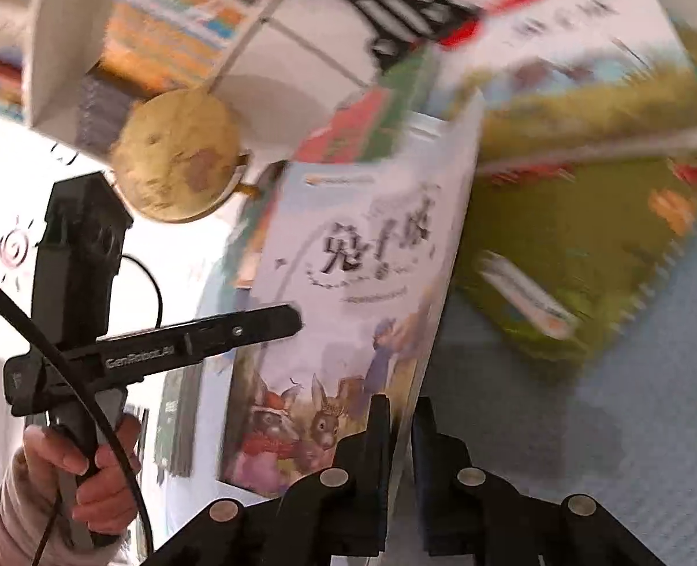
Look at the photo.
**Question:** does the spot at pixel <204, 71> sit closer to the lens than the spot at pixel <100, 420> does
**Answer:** No.

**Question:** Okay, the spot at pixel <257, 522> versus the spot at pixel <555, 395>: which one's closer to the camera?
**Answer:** The spot at pixel <257, 522>.

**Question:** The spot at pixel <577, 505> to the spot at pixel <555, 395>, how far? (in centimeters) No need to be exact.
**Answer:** Roughly 7 cm.

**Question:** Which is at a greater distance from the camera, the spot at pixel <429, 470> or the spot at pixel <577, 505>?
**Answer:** The spot at pixel <429, 470>.

